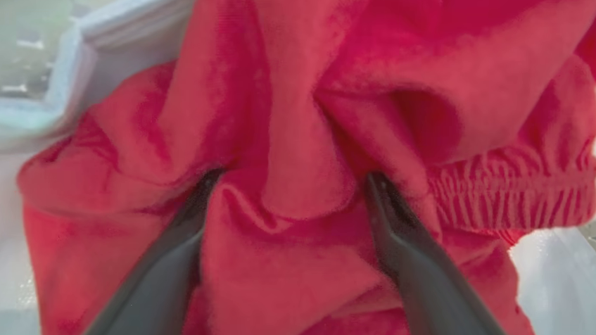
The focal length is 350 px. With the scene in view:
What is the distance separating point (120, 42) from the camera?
0.076 metres

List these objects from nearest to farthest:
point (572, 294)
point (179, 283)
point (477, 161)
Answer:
point (179, 283), point (477, 161), point (572, 294)

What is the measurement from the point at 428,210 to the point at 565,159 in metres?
0.039

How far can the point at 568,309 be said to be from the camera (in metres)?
0.150

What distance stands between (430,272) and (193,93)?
0.065 meters

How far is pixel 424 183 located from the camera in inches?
3.68

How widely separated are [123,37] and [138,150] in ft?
0.085

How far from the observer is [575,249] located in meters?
0.155

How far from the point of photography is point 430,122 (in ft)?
0.285

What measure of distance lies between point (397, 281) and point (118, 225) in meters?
0.072

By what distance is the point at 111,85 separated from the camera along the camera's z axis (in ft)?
0.282

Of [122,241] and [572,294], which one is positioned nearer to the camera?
[122,241]

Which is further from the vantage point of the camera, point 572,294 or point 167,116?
point 572,294

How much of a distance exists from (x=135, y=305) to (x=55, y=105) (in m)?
0.046

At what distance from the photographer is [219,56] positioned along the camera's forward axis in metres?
0.077

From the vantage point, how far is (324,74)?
3.06 inches

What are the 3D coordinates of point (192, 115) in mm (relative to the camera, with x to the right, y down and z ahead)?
(-25, -12, 79)

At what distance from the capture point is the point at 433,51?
0.080m

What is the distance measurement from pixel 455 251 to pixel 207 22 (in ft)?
0.293

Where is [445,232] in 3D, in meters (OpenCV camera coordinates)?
(0.042, 0.019, 0.100)

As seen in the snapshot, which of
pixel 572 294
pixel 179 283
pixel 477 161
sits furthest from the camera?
pixel 572 294

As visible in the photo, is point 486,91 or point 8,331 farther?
point 8,331

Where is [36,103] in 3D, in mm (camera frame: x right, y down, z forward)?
(-56, -14, 70)
